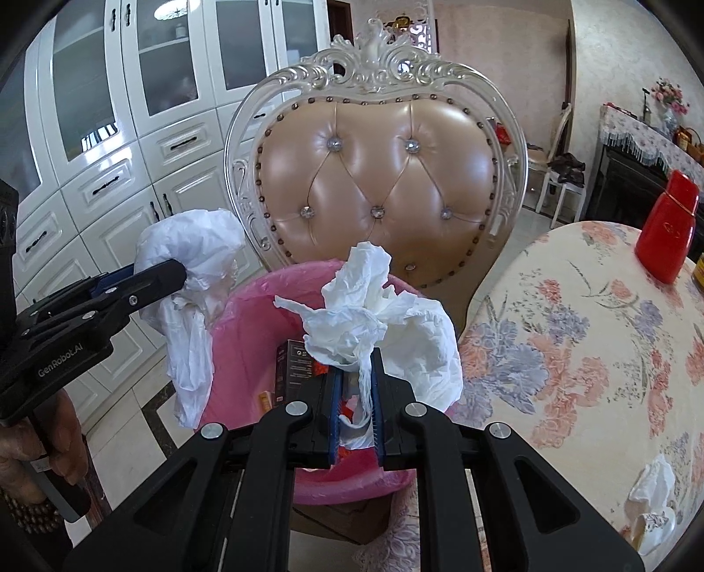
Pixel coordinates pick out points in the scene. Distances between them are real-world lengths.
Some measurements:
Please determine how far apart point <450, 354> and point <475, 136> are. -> Best guess: 40.4cm.
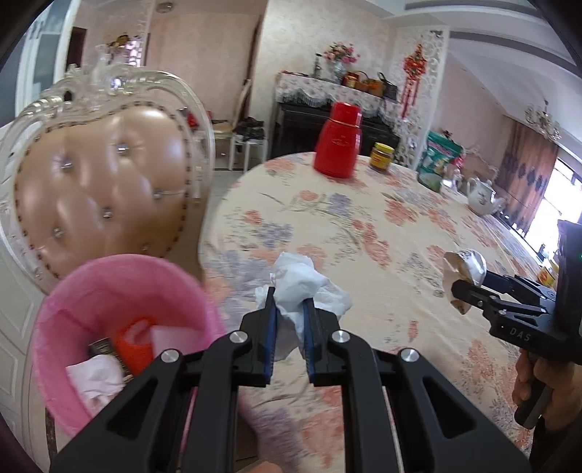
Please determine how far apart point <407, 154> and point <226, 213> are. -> Best guess: 270.8cm.
